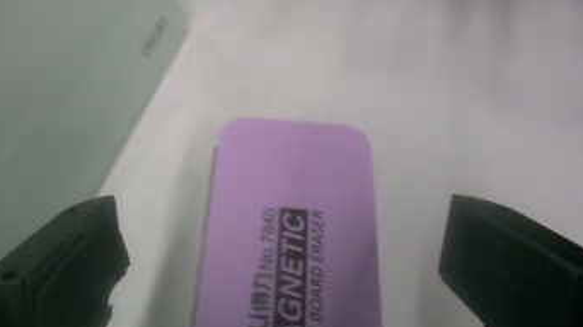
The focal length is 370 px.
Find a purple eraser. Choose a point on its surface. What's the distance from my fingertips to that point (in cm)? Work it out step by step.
Where the fingertips would meet: pixel (275, 213), depth: about 11.4 cm
Purple eraser: pixel (287, 324), depth: about 9.7 cm
Ahead = object depth - fingertip depth = 9.7 - 11.4 = -1.7 cm
Right of the fingertips: about 0.2 cm
Down from the fingertips: about 2.8 cm
Distance = sqrt(ahead^2 + right^2 + down^2) = sqrt((-1.7)^2 + 0.2^2 + 2.8^2) = 3.3 cm
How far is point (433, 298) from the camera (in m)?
0.130
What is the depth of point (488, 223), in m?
0.078
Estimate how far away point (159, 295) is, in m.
0.127
